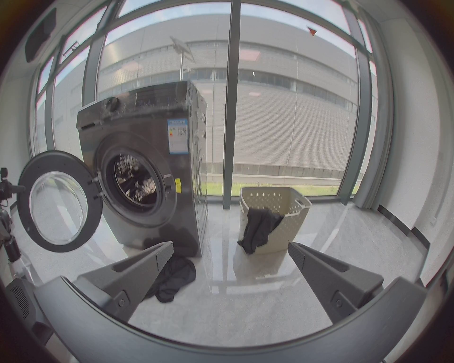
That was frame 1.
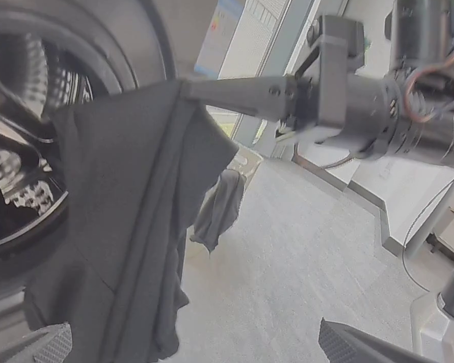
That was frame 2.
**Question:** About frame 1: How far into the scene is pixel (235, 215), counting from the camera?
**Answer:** 103.2 centimetres

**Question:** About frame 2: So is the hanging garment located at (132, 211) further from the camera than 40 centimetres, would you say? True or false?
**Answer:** False

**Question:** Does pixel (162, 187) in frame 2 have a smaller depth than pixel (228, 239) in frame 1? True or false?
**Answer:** True

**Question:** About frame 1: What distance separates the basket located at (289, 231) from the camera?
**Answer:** 62.9 centimetres

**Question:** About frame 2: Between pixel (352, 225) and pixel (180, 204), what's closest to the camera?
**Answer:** Pixel (180, 204)

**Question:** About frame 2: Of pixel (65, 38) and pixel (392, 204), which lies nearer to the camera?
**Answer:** Pixel (65, 38)

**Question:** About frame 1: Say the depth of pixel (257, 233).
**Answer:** 51.1 centimetres

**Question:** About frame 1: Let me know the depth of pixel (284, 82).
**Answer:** 78.4 centimetres

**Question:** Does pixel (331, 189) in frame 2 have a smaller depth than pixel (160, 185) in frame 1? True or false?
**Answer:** False

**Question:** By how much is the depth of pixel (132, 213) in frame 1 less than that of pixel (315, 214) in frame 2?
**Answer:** 122.4 centimetres

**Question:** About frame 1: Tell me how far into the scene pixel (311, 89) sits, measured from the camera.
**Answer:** 80.1 centimetres

